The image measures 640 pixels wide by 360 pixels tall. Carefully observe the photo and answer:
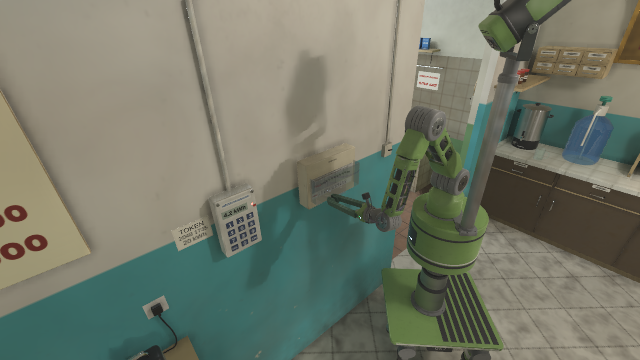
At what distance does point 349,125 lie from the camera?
4.920 ft

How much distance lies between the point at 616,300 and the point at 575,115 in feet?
5.291

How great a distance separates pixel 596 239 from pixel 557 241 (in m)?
0.284

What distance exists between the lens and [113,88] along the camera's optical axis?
813 mm

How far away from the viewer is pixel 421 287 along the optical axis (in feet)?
5.329

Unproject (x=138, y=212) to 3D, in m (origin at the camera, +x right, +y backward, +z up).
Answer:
(-0.609, -0.978, -0.109)

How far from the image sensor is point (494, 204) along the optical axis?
3.078 meters

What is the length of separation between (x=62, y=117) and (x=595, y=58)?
339.5cm

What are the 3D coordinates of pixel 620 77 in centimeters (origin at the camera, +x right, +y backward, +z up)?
(249.9, -242.4, 85.2)

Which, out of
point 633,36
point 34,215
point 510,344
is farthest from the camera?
point 633,36

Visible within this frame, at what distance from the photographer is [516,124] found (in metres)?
3.126

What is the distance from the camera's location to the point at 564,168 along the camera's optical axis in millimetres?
2534

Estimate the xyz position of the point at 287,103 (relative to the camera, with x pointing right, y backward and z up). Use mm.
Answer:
(-134, -1205, 316)

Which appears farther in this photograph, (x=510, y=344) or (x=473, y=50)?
(x=473, y=50)

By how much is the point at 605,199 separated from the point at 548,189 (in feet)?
1.242

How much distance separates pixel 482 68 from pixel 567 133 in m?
1.184

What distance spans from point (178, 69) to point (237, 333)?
4.272 ft

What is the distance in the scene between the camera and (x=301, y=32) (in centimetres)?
112.8

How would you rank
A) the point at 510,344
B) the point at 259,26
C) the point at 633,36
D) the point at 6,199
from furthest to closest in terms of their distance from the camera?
1. the point at 633,36
2. the point at 510,344
3. the point at 259,26
4. the point at 6,199

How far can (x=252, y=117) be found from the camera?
3.689ft

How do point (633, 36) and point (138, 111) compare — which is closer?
point (138, 111)

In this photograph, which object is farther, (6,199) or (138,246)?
(138,246)

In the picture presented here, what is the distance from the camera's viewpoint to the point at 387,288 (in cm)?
183.5
